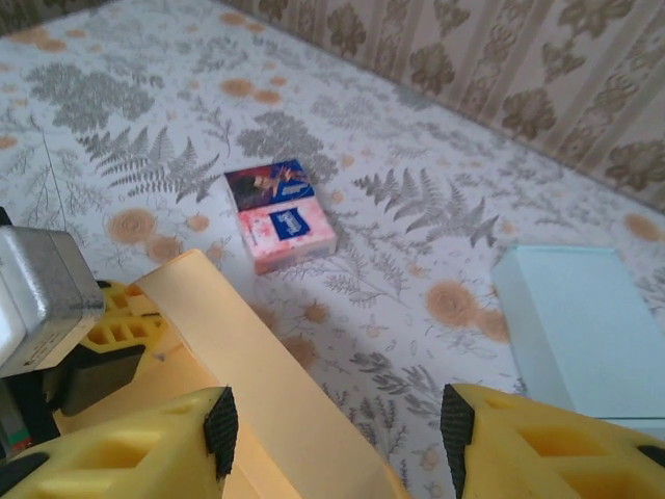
- When the light blue carton located at (587, 340) is dragged toward the photo's centre, which side of it leads, right or left?
- Left.
- If you read the photo like a line of English text, does the light blue carton located at (587, 340) come after or before the middle?
- After.
